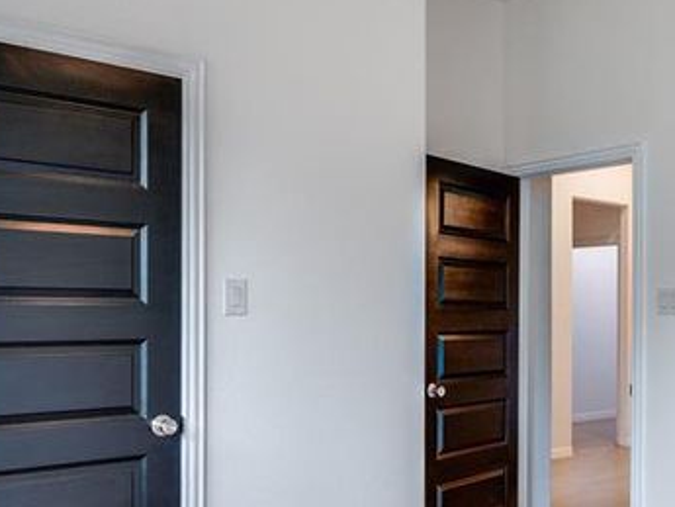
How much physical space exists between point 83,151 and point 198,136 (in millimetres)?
366

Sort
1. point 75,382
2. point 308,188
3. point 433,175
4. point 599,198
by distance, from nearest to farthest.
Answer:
point 75,382, point 308,188, point 433,175, point 599,198

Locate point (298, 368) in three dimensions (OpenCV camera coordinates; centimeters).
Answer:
(-13, 43, 301)

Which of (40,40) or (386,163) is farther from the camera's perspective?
(386,163)

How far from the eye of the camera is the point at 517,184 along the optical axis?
4458 millimetres

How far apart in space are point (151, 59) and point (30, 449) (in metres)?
1.24

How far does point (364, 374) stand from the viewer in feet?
10.4

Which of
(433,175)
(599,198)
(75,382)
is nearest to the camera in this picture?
(75,382)

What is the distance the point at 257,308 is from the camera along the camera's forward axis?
2.94 metres

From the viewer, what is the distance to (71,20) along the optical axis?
8.96ft

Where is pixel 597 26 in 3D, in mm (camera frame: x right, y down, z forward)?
(1320, -1136, 4073)

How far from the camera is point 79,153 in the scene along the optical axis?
2.66 metres

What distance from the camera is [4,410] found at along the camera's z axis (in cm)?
248

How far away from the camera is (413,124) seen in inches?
134

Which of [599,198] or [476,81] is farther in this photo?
[599,198]

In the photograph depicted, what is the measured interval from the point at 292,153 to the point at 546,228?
2.01m

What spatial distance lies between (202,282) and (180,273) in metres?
0.08

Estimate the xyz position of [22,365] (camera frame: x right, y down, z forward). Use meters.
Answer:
(-0.86, 0.33, 2.52)

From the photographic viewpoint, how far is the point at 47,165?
8.55ft

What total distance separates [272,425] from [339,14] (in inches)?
60.8

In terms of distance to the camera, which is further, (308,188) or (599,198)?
(599,198)

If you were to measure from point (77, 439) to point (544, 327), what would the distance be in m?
2.70

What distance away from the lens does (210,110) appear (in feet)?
9.60
